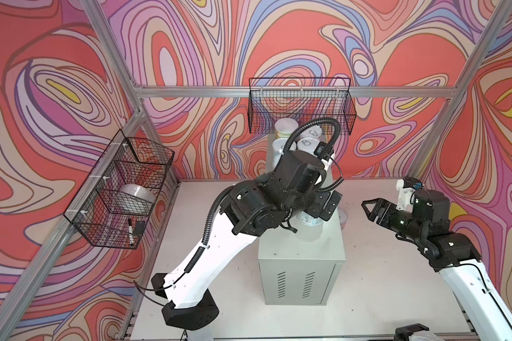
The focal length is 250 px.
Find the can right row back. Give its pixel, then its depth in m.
(343, 215), 1.025 m
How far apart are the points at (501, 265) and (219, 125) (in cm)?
112.0
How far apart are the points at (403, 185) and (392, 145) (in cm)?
57.7
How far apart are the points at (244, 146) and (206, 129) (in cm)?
17.7
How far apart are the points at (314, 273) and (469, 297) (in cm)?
32.2
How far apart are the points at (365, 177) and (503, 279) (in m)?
0.69
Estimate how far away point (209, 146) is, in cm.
112.8
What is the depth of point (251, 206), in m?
0.37
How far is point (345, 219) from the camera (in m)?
1.02
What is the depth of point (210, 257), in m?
0.39
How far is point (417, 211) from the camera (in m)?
0.55
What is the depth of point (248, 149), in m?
1.15
